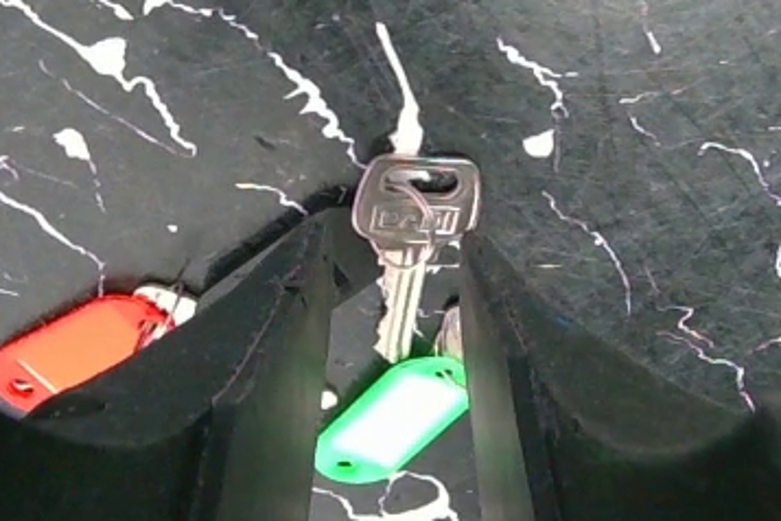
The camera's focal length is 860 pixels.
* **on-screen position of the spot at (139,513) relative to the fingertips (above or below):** Below.
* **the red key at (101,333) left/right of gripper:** Left.
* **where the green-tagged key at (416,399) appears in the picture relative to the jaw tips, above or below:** Below.
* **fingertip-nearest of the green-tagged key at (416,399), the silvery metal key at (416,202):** The silvery metal key.
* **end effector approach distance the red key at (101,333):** 5 millimeters.
